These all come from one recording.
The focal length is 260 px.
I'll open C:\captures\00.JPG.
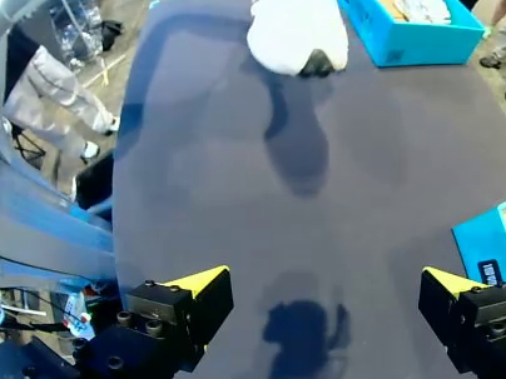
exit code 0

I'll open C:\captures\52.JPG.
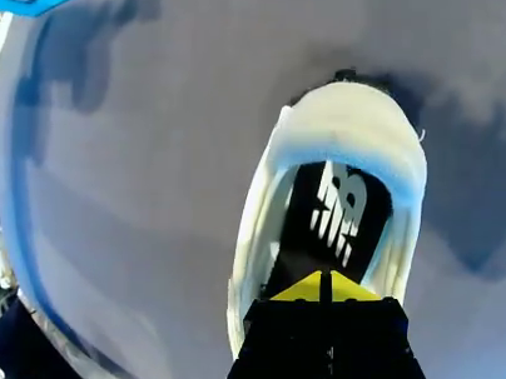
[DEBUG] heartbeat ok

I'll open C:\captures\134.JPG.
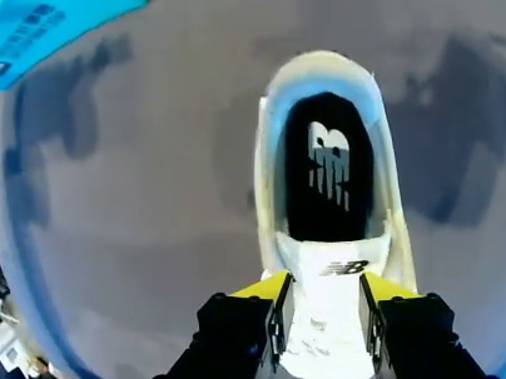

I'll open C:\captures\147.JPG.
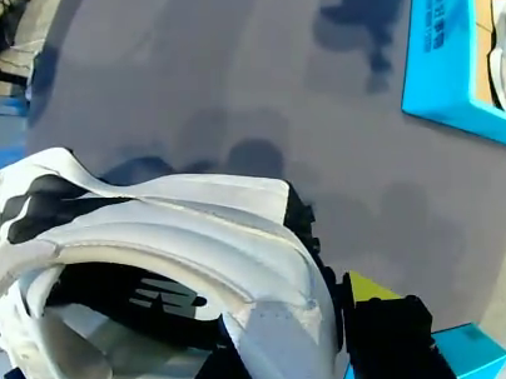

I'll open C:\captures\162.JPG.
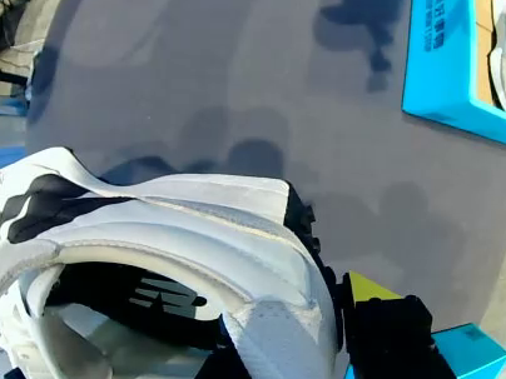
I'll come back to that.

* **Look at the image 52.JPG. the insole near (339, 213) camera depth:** 13.8 centimetres
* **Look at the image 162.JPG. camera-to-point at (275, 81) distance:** 32.0 centimetres
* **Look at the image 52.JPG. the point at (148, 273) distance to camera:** 25.2 centimetres
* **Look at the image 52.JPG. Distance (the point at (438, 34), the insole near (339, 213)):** 14.7 centimetres
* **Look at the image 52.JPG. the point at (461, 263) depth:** 15.9 centimetres
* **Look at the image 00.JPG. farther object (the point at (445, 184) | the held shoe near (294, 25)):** the point at (445, 184)
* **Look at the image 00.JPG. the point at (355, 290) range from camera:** 38.4 centimetres
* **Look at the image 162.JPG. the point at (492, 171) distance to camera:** 32.2 centimetres
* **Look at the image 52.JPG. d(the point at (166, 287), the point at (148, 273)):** 2.5 centimetres
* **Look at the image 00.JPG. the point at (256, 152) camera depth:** 49.7 centimetres
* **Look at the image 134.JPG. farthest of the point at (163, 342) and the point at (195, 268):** the point at (163, 342)
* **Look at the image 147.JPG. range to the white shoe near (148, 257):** 9.1 centimetres
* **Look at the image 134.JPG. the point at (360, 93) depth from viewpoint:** 8.8 centimetres
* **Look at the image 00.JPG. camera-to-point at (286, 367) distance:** 36.1 centimetres
